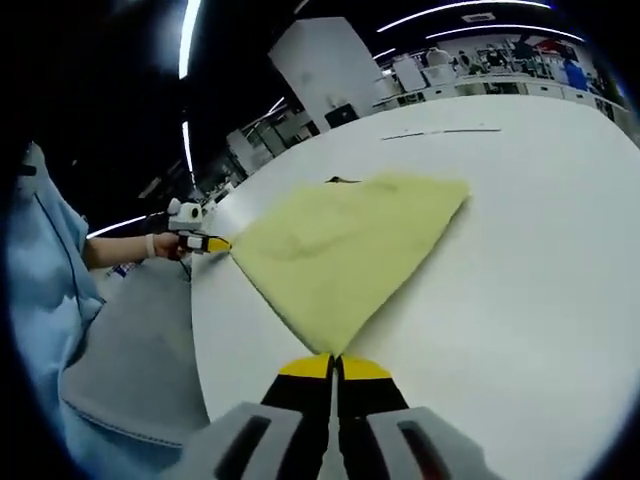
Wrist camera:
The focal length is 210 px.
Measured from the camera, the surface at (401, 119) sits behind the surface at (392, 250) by 0.428 m.
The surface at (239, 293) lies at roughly 0.251 m from the camera.
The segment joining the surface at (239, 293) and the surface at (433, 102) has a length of 1.006 m.
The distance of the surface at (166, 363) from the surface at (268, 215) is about 0.318 m.
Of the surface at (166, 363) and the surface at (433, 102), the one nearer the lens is the surface at (166, 363).
